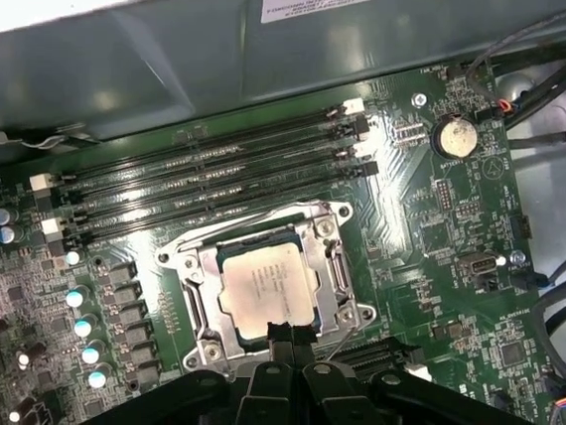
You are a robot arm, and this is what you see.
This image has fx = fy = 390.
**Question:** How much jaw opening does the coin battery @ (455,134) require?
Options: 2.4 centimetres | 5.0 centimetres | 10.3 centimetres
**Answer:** 2.4 centimetres

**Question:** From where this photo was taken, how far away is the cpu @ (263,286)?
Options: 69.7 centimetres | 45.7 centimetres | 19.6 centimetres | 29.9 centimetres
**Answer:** 19.6 centimetres

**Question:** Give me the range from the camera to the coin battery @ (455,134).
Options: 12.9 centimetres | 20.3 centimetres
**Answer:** 20.3 centimetres

